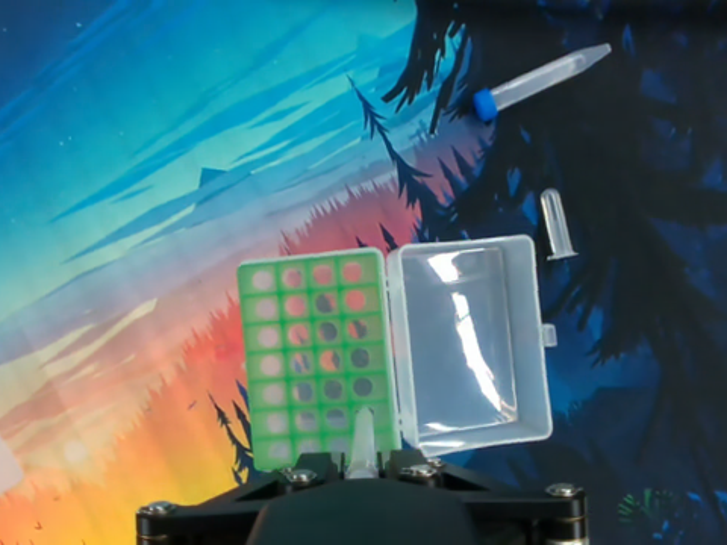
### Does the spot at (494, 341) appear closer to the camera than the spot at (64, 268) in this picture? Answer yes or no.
Yes.

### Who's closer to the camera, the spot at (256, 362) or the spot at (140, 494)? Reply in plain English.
The spot at (256, 362) is nearer.

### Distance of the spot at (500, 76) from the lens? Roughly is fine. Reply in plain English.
It's about 52 centimeters away.

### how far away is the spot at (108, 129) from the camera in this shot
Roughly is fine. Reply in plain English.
Roughly 55 centimeters from the viewpoint.

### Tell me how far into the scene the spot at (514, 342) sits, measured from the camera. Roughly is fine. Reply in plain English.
It's 46 centimeters away.

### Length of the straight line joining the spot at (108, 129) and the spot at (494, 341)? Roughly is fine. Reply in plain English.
Just about 35 centimeters.

